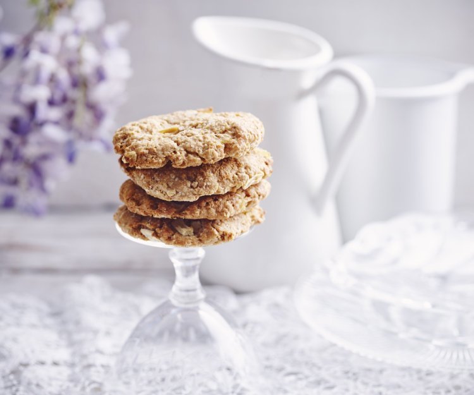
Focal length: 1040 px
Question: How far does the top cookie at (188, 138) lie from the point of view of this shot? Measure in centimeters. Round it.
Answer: 57

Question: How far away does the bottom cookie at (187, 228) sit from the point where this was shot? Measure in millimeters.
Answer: 583

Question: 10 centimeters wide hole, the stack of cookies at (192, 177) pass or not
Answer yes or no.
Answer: Yes

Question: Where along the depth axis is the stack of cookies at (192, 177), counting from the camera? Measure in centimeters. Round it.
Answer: 57

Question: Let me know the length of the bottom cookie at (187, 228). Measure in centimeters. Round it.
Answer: 8

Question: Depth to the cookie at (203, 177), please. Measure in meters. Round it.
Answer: 0.57

